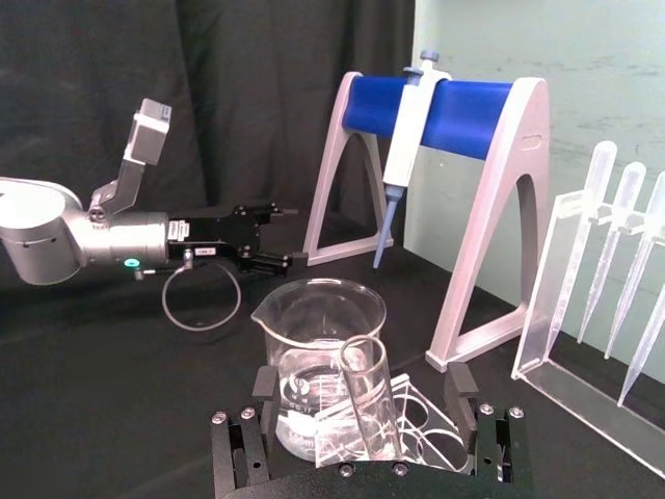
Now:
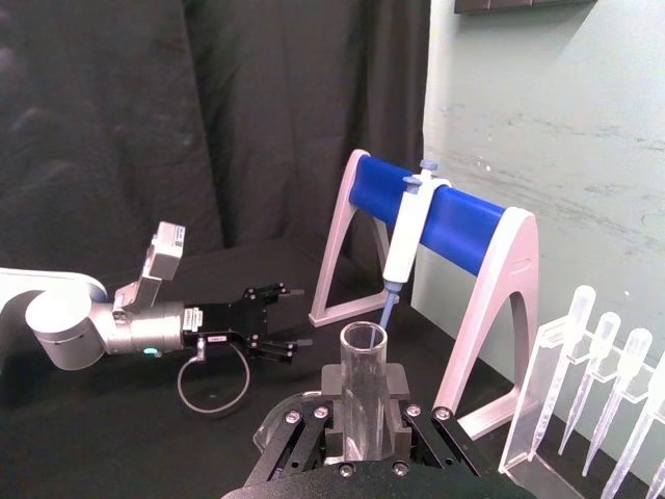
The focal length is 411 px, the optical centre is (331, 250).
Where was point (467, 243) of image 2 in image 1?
[473, 129]
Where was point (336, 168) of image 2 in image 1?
[322, 126]
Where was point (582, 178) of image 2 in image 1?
[574, 115]
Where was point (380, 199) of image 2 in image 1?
[377, 112]
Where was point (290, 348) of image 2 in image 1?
[285, 260]
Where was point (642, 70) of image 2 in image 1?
out of view
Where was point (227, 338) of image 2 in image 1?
[216, 250]
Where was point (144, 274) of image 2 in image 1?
[126, 157]
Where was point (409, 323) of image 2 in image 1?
[405, 261]
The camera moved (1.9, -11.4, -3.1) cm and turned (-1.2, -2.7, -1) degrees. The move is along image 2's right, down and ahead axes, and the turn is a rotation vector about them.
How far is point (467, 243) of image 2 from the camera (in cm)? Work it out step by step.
In image 1: (473, 129)
Lens distortion: small
Corrected for the turn = (473, 129) rotated by (1.2, 2.7, 1) degrees = (498, 120)
Disparity in y = 120 - 243 = -123 px
Pixels from centre = 120 - 250 = -130 px
Depth = (focal length × move down - pixels from centre × move ahead) / disparity = (411 × (-11.4) - (-130) × (-3.1)) / (-123) = (-4685.4 - 403) / (-123) = -5088.4 / (-123) = 41.4 cm
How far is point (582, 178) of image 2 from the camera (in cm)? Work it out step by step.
In image 1: (574, 115)
Lens distortion: small
Corrected for the turn = (574, 115) rotated by (1.2, 2.7, 1) degrees = (605, 106)
Disparity in y = 106 - 178 = -72 px
Pixels from centre = 106 - 250 = -144 px
Depth = (focal length × move down - pixels from centre × move ahead) / disparity = (411 × (-11.4) - (-144) × (-3.1)) / (-72) = (-4685.4 - 446.4) / (-72) = -5131.8 / (-72) = 71.3 cm
